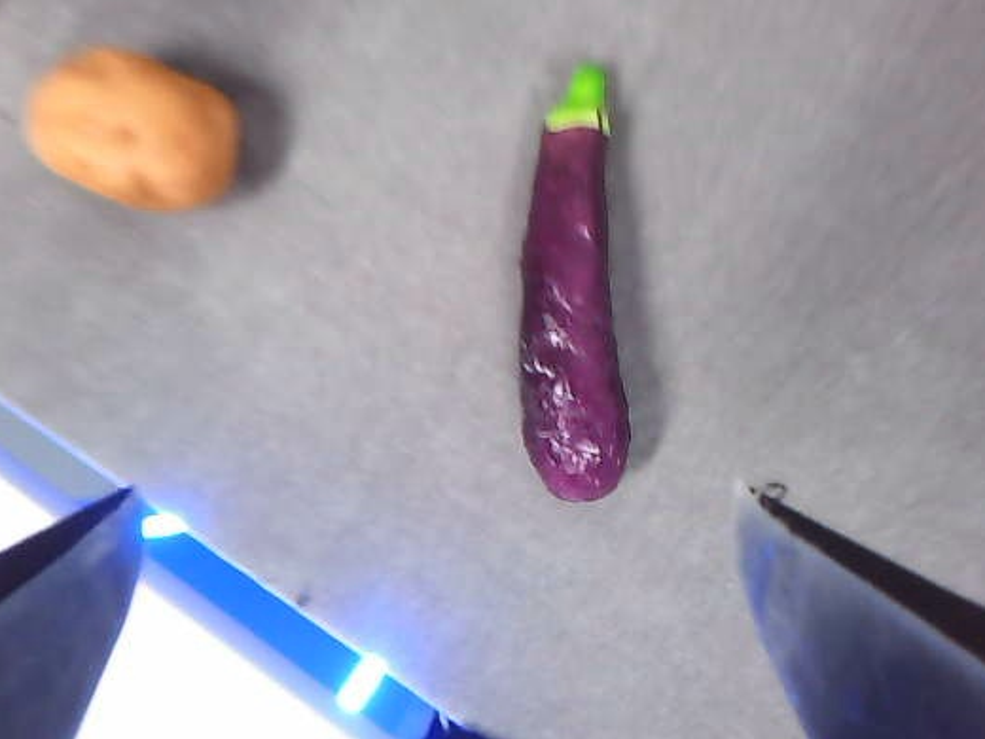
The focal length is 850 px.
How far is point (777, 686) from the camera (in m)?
0.330
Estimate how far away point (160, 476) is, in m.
0.390
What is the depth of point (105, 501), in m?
0.106
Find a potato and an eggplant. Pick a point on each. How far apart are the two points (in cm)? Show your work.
Potato: at (146, 137), depth: about 33.3 cm
Eggplant: at (573, 393), depth: about 31.6 cm
Difference in the image plane: about 19.1 cm
Depth difference = 33.3 - 31.6 = 1.7 cm
Distance = sqrt(difference in the image plane^2 + depth difference^2) = sqrt(19.1^2 + 1.7^2) = 19.2 cm
